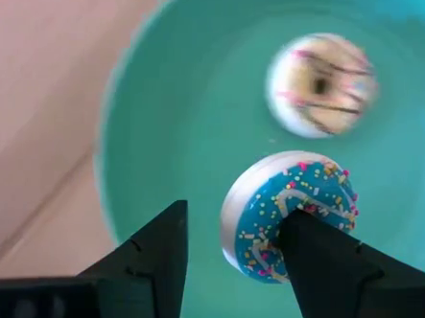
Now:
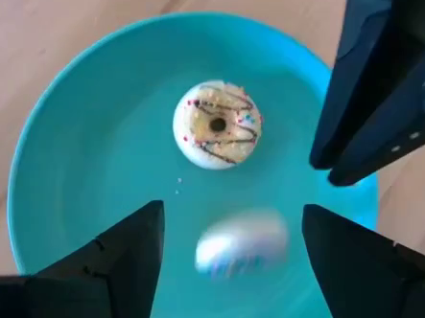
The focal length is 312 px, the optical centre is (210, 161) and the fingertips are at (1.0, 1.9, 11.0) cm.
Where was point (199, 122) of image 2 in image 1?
[301, 78]
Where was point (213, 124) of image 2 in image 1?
[317, 85]
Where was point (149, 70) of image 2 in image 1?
[247, 13]
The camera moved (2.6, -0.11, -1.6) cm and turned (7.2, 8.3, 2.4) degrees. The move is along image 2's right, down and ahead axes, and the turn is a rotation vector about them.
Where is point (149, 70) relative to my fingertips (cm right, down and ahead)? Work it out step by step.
Same point in image 1: (247, 13)
Lens distortion: small
Without the rotation = (247, 13) rotated by (-7.2, -8.3, -2.4) degrees = (196, 59)
Disparity in x = 196 - 149 = 47 px
Pixels from centre = 196 - 210 = -14 px
Depth = (focal length * move right - pixels from centre * move ahead) / disparity = (312 * 2.6 - (-14) * (-1.6)) / 47 = (811.2 - 22.4) / 47 = 788.8 / 47 = 16.8 cm
Right of the camera = (x - centre x) * depth / focal length = (149 - 210) * 16.8 / 312 = -3.3 cm
Down from the camera = (y - centre y) * depth / focal length = (70 - 161) * 16.8 / 312 = -4.9 cm
Offset = (right, down, depth) - fingertips = (-3.3, -4.9, 16.8) - (1.0, 1.9, 11.0) = (-4.3, -6.8, 5.8) cm
Between the fingers? no
